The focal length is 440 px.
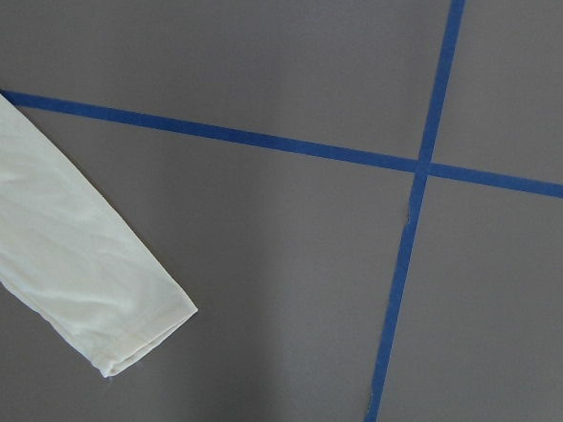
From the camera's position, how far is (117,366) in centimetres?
36.6

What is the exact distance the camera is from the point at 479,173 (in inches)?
13.04

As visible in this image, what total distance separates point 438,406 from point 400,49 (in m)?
0.281

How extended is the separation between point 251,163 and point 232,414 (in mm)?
207

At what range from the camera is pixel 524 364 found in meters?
0.346

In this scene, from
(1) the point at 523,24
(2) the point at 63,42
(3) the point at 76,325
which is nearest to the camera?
(1) the point at 523,24

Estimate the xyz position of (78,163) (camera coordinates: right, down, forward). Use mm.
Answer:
(-159, -38, 350)

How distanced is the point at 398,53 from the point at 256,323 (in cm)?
23.5

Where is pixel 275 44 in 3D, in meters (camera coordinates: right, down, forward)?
(-0.005, -0.124, 0.329)

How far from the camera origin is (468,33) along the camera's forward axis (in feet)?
1.048

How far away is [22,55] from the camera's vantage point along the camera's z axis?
1.123 ft

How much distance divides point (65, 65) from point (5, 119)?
0.064 meters

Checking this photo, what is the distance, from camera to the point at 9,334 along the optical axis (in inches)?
14.57

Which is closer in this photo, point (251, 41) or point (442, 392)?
point (251, 41)

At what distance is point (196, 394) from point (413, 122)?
0.909 ft

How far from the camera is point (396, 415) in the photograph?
14.08 inches

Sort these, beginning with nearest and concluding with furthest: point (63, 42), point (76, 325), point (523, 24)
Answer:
1. point (523, 24)
2. point (63, 42)
3. point (76, 325)

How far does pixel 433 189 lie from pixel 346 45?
12.7 centimetres

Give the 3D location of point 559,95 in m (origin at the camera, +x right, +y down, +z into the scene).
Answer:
(0.205, -0.086, 0.321)

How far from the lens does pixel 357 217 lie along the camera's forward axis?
0.341 metres

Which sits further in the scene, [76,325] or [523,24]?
[76,325]

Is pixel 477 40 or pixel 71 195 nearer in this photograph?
pixel 477 40

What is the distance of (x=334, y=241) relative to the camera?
0.344 meters
